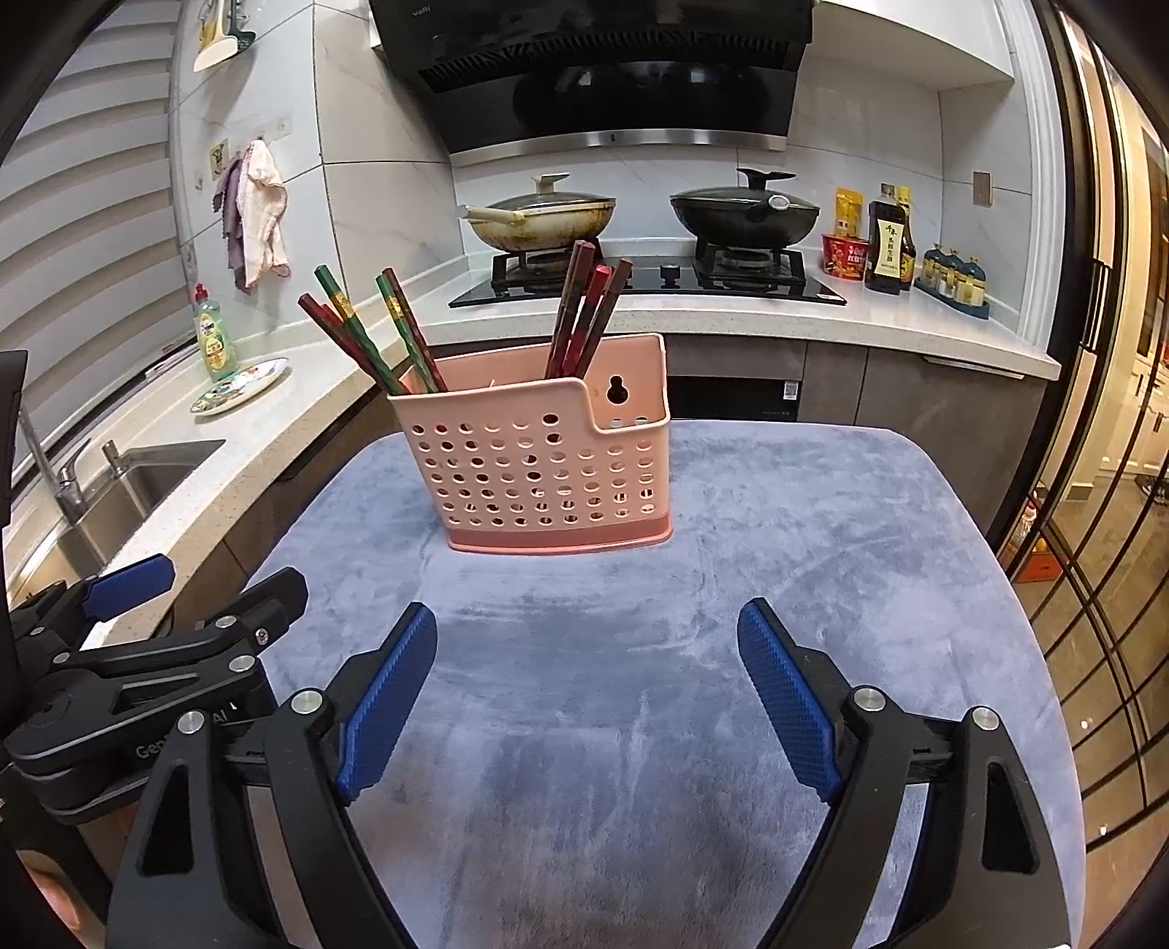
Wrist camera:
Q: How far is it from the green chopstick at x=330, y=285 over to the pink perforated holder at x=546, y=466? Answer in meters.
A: About 0.184 m.
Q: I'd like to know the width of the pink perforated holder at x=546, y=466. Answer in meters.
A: It's about 0.177 m across.
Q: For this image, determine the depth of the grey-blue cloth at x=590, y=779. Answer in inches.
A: The depth is 8.1 in.
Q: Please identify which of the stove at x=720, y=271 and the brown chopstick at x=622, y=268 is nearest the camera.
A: Closer: the brown chopstick
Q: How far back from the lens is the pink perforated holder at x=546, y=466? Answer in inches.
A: That's 11.8 in.
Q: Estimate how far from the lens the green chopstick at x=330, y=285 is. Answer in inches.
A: Roughly 8.6 in from the viewpoint.
